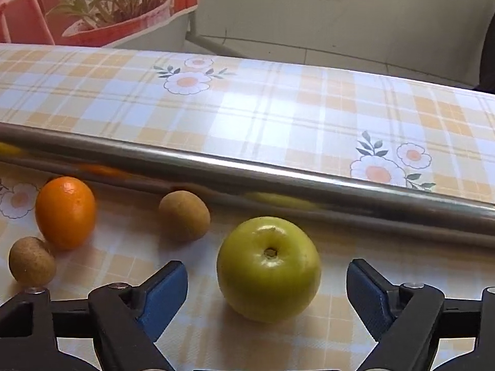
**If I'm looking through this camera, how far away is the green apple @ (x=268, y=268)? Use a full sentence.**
In this image, the depth of the green apple @ (x=268, y=268) is roughly 15.4 centimeters.

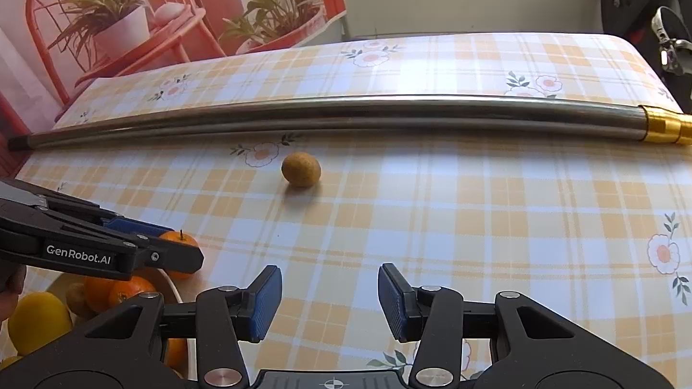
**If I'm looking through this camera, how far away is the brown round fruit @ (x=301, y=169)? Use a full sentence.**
In this image, the depth of the brown round fruit @ (x=301, y=169) is roughly 26.2 centimeters.

